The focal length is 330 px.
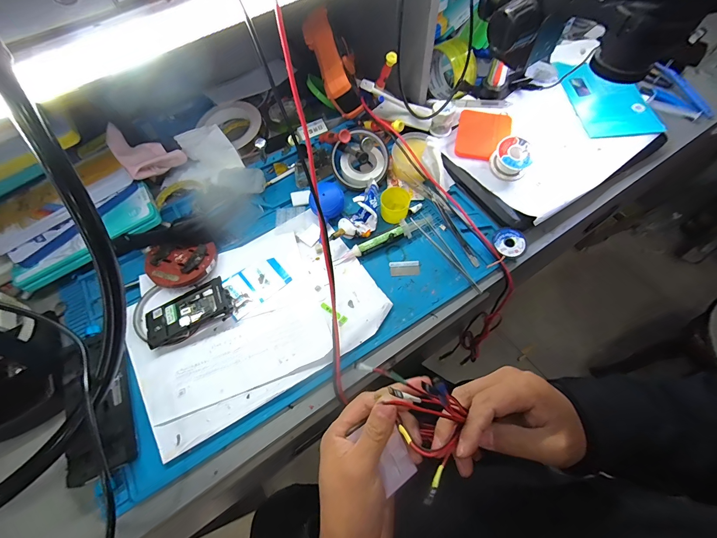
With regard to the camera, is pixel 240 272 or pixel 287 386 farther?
pixel 240 272

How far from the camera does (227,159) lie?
509mm

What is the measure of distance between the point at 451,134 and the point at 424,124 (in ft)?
0.147

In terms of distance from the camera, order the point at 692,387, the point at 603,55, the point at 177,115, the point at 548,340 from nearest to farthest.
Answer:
the point at 692,387
the point at 603,55
the point at 177,115
the point at 548,340

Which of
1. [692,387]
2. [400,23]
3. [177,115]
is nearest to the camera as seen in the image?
[692,387]

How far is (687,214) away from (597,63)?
1.410m

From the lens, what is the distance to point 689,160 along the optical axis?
1173 millimetres

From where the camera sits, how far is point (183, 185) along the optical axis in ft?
1.667

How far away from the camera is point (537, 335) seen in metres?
1.218

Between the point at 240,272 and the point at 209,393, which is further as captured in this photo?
the point at 240,272

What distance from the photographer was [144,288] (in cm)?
43.1

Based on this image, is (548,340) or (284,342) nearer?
(284,342)

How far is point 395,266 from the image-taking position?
0.439 meters

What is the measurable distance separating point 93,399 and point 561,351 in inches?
52.39

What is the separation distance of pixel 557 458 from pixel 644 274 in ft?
4.857

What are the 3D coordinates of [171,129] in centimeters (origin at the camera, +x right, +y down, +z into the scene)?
(-32.5, -24.2, 56.9)

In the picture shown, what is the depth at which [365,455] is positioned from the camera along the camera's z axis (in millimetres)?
249

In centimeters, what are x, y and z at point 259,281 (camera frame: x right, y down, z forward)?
(-13.2, 1.7, 43.6)

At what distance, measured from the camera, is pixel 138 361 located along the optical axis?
1.274 ft

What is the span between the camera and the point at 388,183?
0.507 meters

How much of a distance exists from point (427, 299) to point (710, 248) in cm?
152.7

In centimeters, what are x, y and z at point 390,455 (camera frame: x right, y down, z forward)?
(2.8, 16.0, 28.3)

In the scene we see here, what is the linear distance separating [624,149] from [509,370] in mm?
425
